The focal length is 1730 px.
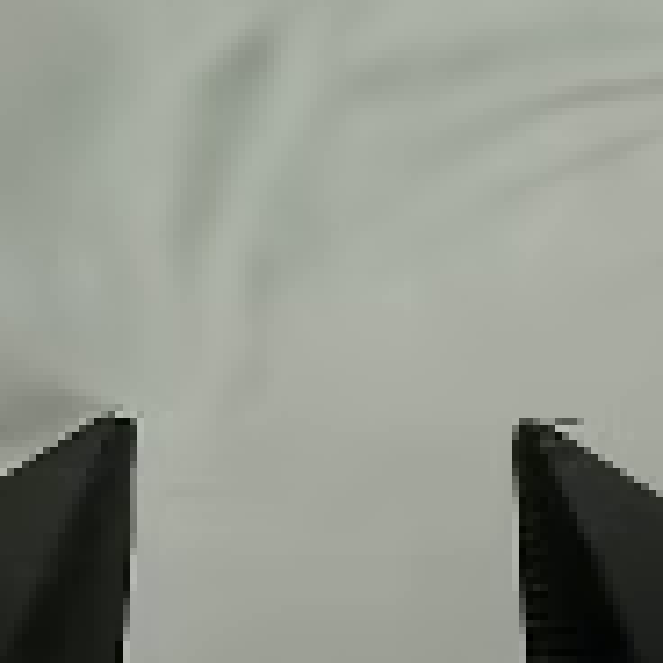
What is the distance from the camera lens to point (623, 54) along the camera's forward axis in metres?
0.251

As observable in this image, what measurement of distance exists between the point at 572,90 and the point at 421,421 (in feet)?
0.188

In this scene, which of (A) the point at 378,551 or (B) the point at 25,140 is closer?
(B) the point at 25,140

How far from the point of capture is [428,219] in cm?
25.1

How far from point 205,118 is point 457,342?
0.062m

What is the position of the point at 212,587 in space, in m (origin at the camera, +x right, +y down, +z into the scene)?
(-0.018, 0.039, 0.269)

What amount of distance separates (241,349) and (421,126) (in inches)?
1.61

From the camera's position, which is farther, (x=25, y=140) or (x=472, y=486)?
(x=472, y=486)

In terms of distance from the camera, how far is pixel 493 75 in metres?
0.243

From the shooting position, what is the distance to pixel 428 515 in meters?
0.283

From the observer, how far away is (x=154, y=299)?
0.775 feet

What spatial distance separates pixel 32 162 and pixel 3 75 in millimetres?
13

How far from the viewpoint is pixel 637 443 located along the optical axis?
0.296m

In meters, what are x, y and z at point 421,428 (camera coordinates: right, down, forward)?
(0.014, 0.015, 0.272)

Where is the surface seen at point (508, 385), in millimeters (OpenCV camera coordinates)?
(28, 9, 275)

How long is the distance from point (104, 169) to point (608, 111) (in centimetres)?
7.9

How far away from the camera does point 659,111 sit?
0.260 metres

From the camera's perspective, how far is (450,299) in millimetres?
261

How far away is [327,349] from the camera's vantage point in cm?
25.5
